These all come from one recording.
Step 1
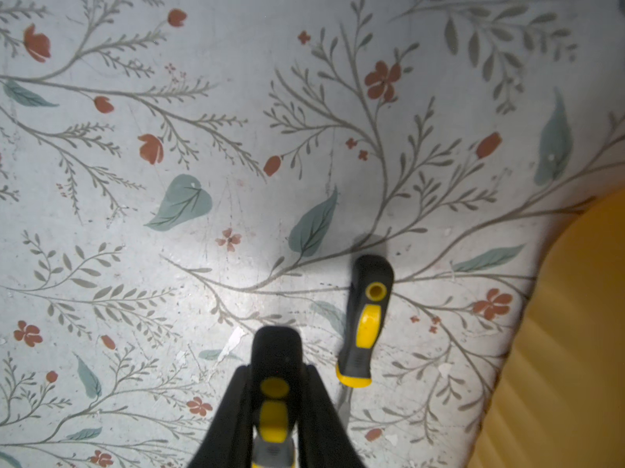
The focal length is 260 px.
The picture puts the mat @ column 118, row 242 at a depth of 4.6 in.
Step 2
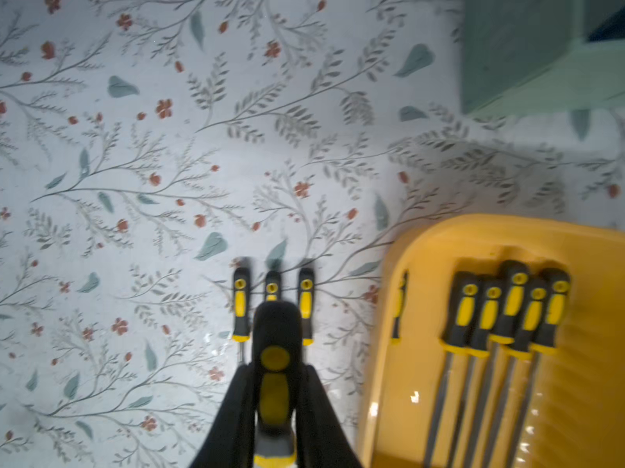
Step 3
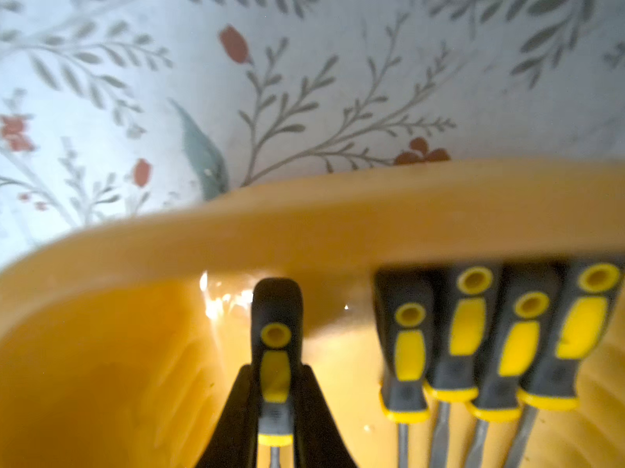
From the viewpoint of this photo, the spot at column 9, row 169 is 3.4 in away.
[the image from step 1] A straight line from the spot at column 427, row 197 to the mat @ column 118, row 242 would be 5.6 in long.
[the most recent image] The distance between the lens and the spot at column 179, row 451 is 3.8 in.
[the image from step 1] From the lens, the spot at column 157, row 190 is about 4.3 in away.
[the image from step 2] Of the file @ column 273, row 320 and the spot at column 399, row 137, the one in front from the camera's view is the file @ column 273, row 320.
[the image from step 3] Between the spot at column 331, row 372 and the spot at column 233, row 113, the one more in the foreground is the spot at column 233, row 113.
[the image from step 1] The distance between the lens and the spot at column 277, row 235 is 4.7 in.
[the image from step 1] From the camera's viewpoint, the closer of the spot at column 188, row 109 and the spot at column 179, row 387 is the spot at column 188, row 109.
